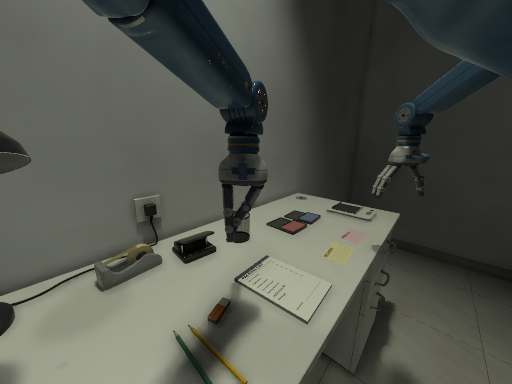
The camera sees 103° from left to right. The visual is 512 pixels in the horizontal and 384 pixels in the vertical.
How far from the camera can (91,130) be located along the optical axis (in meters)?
0.565

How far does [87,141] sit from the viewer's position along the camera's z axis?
56.3 centimetres

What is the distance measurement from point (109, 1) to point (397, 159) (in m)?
0.710

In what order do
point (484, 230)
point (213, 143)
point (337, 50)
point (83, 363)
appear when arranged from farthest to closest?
point (484, 230), point (337, 50), point (213, 143), point (83, 363)

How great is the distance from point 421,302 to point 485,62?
6.308 ft

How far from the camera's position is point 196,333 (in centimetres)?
39.2

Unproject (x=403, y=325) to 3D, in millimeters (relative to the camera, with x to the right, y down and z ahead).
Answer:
(912, 826, 1261)

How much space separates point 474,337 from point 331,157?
1.464 meters

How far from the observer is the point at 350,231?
0.859 m

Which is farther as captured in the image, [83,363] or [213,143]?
[213,143]

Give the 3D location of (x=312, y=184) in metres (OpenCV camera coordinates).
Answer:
(0.461, -0.061, 1.662)

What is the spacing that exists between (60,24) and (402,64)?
242.4cm

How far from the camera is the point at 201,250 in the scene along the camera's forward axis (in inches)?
26.00

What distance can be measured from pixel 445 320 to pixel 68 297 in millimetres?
1931

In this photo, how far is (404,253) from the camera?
81.69 inches

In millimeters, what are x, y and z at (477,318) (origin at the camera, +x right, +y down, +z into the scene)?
(1434, 819, 1320)

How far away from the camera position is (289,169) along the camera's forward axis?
1362 millimetres

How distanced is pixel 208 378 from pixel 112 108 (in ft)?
2.265

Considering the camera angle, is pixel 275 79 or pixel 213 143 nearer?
pixel 213 143

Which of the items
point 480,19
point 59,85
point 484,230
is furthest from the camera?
point 484,230

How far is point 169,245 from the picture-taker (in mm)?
725

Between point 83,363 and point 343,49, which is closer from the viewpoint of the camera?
point 83,363

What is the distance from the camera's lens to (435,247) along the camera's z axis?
1960 millimetres
